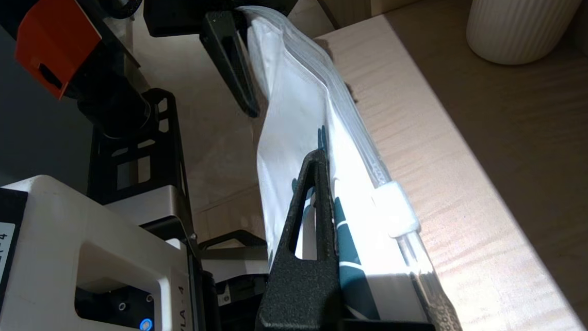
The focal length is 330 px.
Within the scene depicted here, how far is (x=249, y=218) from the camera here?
1158mm

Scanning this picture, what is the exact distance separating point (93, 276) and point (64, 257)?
9.7 cm

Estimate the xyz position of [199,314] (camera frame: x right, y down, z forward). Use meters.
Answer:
(-0.119, 0.190, 0.421)

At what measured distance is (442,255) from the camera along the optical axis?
0.26 meters

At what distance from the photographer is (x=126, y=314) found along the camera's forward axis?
42.2 centimetres

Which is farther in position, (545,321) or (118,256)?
(118,256)

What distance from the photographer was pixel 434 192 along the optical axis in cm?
29.5

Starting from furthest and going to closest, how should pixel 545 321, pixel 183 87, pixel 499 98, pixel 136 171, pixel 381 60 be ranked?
pixel 183 87 → pixel 136 171 → pixel 381 60 → pixel 499 98 → pixel 545 321

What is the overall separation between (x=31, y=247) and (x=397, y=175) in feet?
0.95

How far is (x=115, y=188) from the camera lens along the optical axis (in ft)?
1.72

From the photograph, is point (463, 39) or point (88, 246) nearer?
point (88, 246)

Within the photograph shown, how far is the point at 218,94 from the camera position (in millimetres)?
1573

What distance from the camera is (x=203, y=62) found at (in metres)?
1.76

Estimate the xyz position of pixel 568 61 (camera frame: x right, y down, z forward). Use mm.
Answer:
(283, -107, 334)

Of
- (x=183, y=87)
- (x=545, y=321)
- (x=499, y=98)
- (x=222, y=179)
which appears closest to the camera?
(x=545, y=321)

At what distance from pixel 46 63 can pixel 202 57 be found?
4.717 feet

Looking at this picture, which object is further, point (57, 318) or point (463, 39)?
point (463, 39)

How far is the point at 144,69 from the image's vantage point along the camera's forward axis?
1.91 m

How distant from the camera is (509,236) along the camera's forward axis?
25.8 cm

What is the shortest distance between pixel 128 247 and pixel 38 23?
0.927 feet

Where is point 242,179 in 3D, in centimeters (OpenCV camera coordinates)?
(-19.2, 5.5, 125.8)

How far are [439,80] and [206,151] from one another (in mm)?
1160

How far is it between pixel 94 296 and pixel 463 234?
44.4cm
